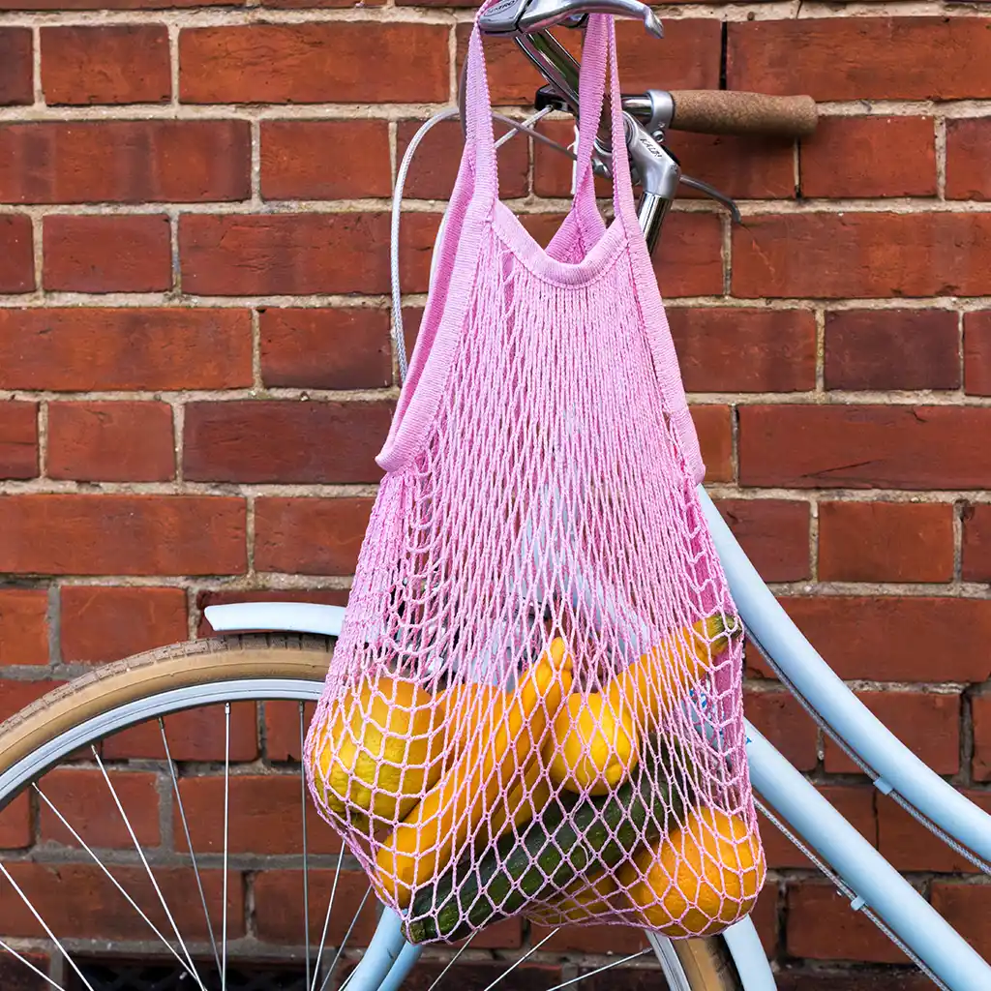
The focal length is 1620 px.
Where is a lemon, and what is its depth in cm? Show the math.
Location: (379, 750)
Endpoints: (347, 818), (409, 681)
Apparent span = √((409 − 347)² + (818 − 681)²) = 150 px
True span ≈ 8.9 cm
Depth = focal length × true span ÷ apparent span = 1620 × 8.9 ÷ 150 = 96.1 cm
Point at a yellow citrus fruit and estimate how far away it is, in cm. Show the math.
Location: (697, 875)
Endpoints: (637, 907), (759, 841)
Apparent span = √((759 − 637)² + (907 − 841)²) = 139 px
True span ≈ 8.4 cm
Depth = focal length × true span ÷ apparent span = 1620 × 8.4 ÷ 139 = 97.9 cm
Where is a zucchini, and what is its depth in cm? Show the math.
Location: (544, 856)
Endpoints: (407, 930), (683, 777)
Apparent span = √((683 − 407)² + (930 − 777)²) = 316 px
True span ≈ 18.9 cm
Depth = focal length × true span ÷ apparent span = 1620 × 18.9 ÷ 316 = 96.9 cm
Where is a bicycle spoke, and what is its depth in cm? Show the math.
Location: (189, 840)
Endpoints: (159, 717), (218, 969)
Apparent span = √((218 − 159)² + (969 − 717)²) = 259 px
True span ≈ 22.1 cm
Depth = focal length × true span ÷ apparent span = 1620 × 22.1 ÷ 259 = 138.2 cm
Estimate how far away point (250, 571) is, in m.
1.427
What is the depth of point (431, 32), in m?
1.364
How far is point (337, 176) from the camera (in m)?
1.382
